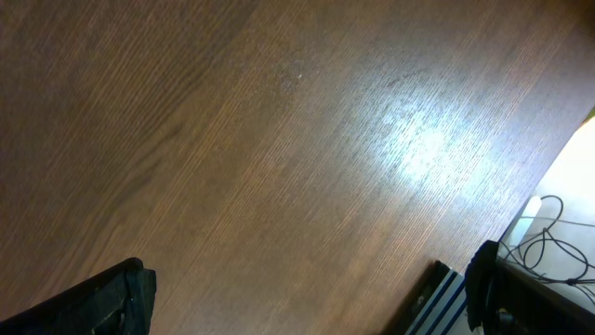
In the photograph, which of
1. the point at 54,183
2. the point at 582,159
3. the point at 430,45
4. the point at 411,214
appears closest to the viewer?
the point at 54,183

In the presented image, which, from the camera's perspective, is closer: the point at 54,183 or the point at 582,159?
the point at 54,183

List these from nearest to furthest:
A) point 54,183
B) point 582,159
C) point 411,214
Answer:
point 54,183 → point 411,214 → point 582,159

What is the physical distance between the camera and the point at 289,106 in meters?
0.284

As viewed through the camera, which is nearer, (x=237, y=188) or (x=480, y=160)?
(x=237, y=188)

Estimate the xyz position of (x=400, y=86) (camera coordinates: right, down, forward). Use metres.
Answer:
(0.106, -0.081, 0.304)

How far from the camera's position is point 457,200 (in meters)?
0.346

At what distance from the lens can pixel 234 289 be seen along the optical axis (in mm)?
308

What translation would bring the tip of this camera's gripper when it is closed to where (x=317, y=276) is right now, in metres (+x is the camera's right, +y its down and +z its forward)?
(0.025, 0.085, 0.231)

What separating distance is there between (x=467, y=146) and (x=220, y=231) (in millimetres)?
281

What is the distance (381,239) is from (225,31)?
26.3 cm

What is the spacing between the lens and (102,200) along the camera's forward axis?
0.264m

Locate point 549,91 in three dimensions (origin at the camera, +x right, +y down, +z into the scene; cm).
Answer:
(29.5, -8.6, 34.5)

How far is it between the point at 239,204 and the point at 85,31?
7.52 inches

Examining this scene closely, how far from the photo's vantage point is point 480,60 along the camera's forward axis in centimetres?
31.8

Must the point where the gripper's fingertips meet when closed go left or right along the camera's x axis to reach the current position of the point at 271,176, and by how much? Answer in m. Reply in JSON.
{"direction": "left", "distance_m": 0.023}

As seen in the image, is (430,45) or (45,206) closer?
(45,206)

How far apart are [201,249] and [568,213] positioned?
45.6 centimetres

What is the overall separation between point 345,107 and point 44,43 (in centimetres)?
25.6

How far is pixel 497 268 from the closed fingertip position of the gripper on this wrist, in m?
0.057

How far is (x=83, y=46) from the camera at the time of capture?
0.239 m

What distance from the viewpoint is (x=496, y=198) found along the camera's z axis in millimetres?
359

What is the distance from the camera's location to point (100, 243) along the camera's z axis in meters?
0.271

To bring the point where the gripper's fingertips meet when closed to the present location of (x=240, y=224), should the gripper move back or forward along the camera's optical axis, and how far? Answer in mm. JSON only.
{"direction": "forward", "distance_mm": 201}

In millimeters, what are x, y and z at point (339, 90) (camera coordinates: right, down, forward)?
(43, -73, 291)

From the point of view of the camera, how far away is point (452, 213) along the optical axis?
1.142ft

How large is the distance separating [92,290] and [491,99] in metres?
0.385
